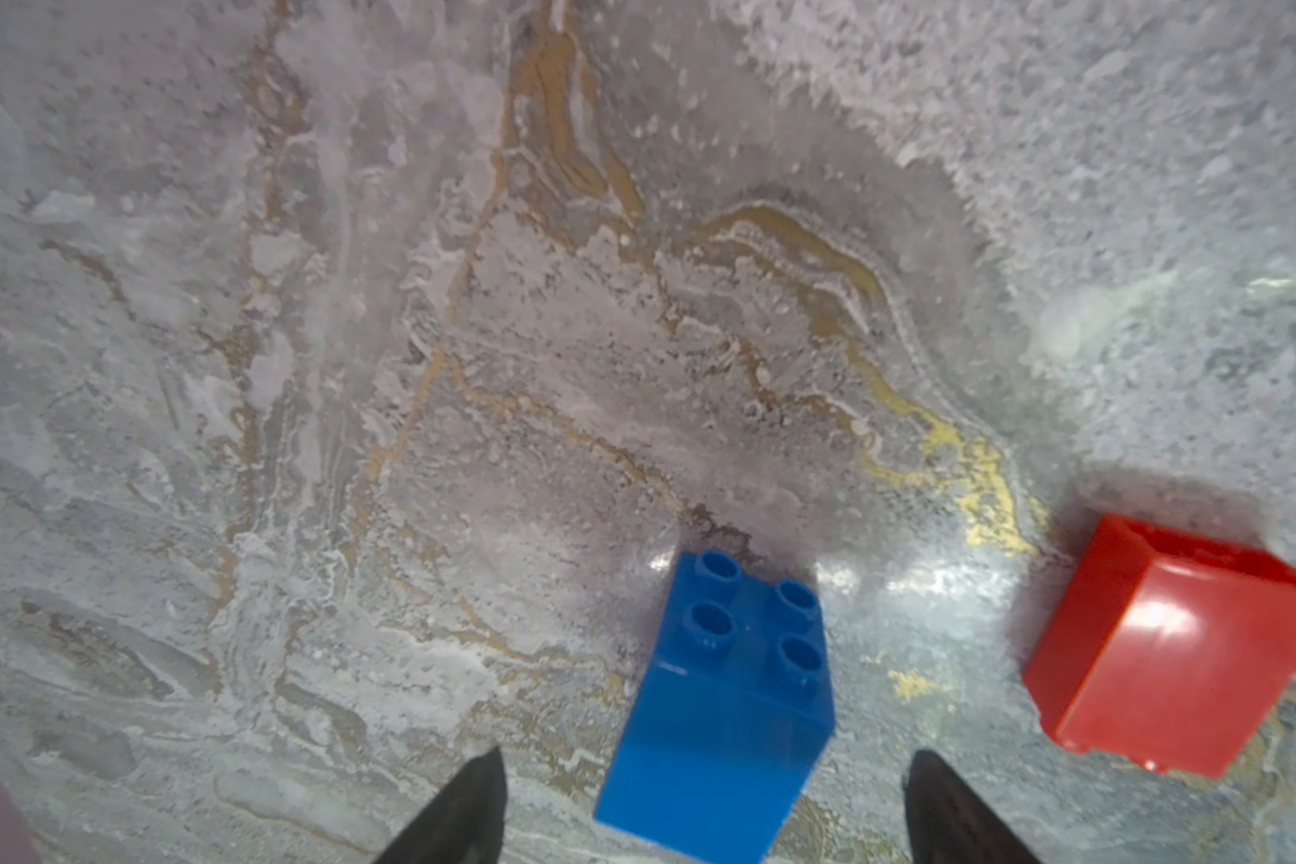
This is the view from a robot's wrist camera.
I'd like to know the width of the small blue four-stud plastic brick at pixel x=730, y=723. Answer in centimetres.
~3.2 centimetres
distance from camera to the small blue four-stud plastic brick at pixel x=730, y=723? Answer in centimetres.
~9.4 centimetres
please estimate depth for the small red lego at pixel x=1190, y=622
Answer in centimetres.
~9.4 centimetres
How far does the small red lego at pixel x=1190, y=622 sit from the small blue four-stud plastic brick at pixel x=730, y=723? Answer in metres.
~0.079 metres
